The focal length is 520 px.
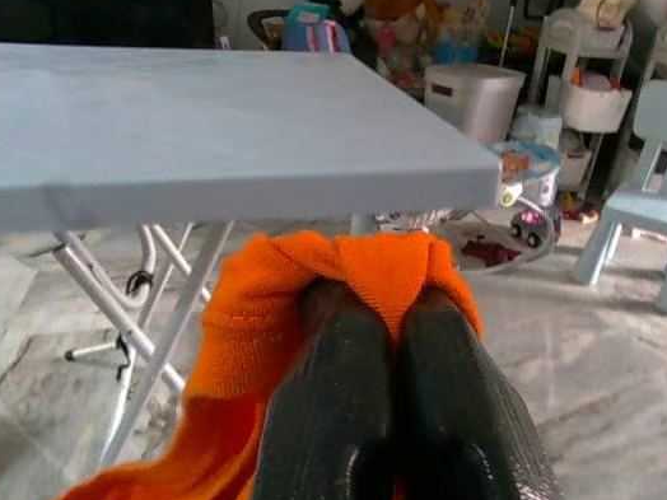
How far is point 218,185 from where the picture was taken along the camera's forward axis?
17.35 inches

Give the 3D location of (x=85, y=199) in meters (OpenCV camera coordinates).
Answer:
(-0.202, -0.041, 0.422)

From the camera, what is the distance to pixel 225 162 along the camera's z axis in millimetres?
463

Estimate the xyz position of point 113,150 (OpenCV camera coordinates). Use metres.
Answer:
(-0.204, -0.092, 0.481)

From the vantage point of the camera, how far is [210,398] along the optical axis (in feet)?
0.345

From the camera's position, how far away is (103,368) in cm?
124.7

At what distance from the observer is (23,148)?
0.480 metres

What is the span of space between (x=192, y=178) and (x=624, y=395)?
1.233 meters

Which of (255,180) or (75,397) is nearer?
(255,180)

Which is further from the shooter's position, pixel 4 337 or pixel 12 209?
pixel 4 337

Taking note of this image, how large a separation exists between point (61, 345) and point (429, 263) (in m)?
1.431

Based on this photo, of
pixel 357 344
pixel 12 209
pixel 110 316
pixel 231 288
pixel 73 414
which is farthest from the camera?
pixel 73 414

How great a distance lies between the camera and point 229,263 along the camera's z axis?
10.3 cm

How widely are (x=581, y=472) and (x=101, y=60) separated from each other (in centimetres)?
121.6

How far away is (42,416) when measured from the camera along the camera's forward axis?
1113 millimetres

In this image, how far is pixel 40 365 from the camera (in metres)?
1.241

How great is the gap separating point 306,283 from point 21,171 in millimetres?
423

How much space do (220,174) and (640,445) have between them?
1137 millimetres

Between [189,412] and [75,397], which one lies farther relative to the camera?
[75,397]

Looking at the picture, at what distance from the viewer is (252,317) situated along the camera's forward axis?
9.5cm

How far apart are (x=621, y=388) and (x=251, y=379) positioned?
1.414 m

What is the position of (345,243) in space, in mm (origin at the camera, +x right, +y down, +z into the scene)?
(2, -1, 93)

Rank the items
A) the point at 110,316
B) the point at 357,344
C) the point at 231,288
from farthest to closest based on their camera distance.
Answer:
the point at 110,316 → the point at 231,288 → the point at 357,344
